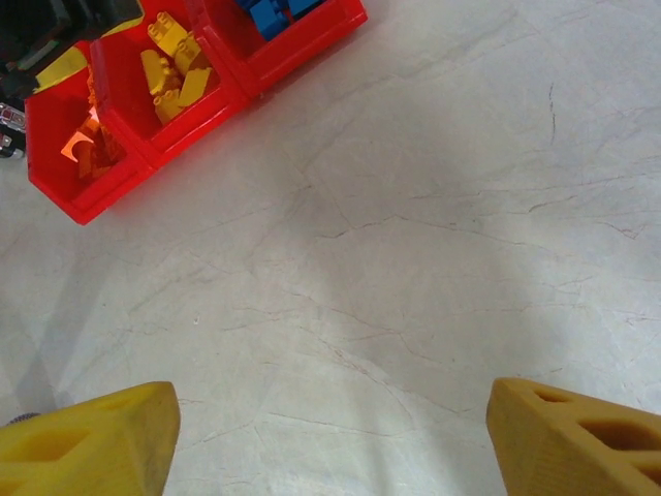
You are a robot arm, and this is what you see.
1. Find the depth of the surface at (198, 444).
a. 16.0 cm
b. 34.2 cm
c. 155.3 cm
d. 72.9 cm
b
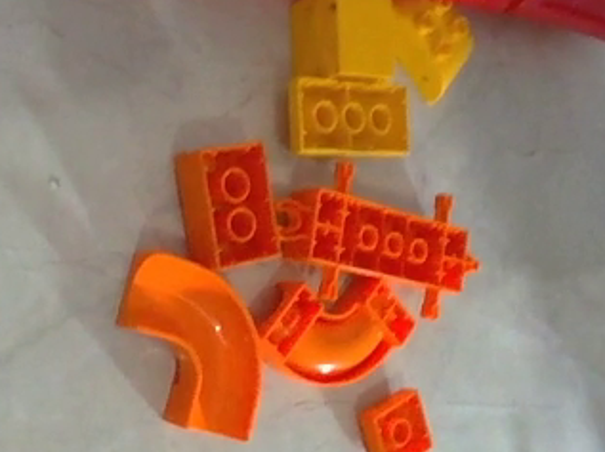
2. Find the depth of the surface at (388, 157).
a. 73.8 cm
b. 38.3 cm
b
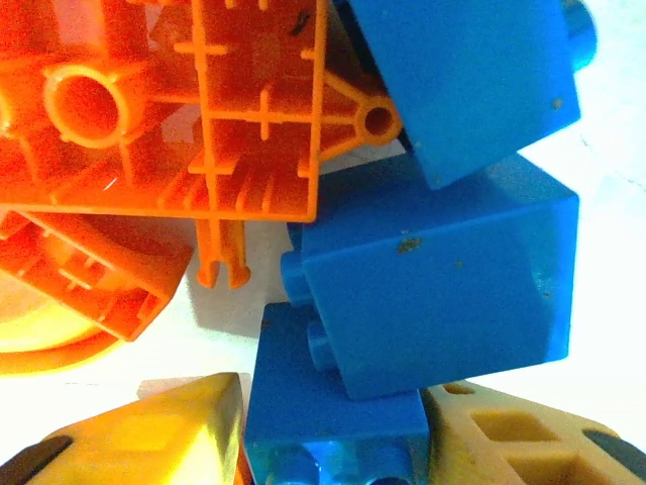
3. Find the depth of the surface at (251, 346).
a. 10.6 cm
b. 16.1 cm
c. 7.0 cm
a
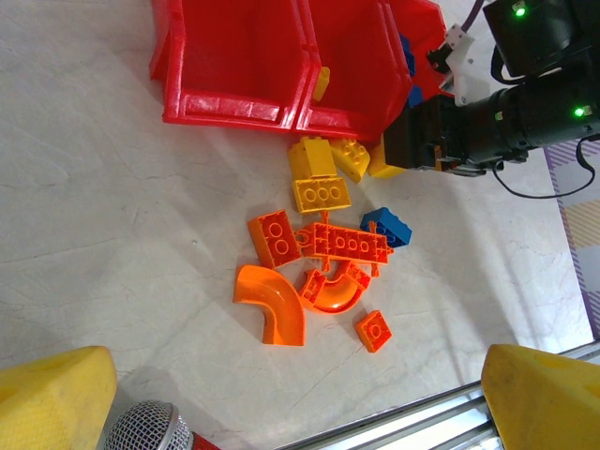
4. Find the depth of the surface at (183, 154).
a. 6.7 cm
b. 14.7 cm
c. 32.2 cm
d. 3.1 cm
c
